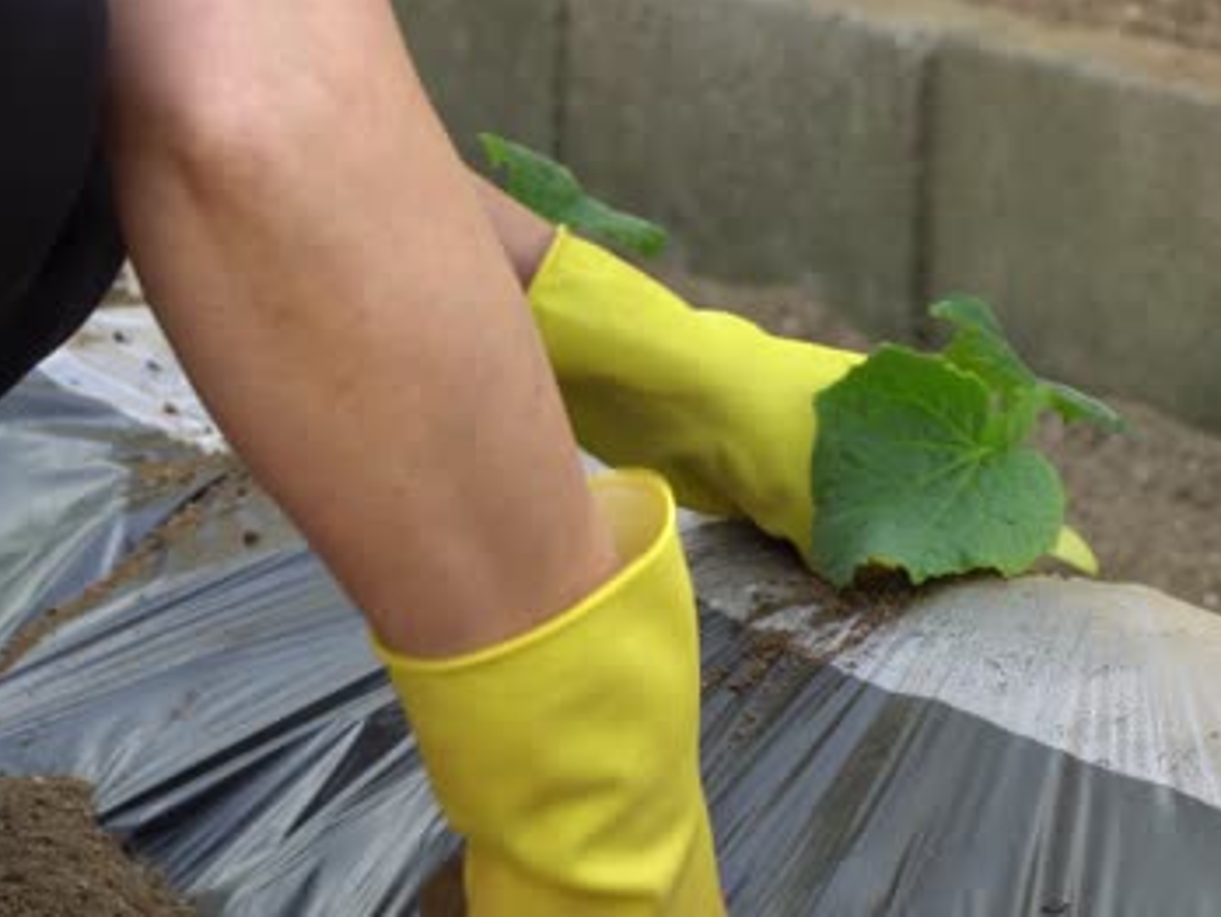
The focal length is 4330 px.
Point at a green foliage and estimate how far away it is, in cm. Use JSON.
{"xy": [942, 460], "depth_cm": 188.8}
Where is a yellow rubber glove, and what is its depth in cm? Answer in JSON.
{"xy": [690, 390], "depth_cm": 188.3}
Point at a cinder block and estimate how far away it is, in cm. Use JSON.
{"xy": [1138, 232], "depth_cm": 259.7}
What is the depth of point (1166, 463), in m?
2.648
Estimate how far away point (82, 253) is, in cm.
138.6
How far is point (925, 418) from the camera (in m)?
1.886
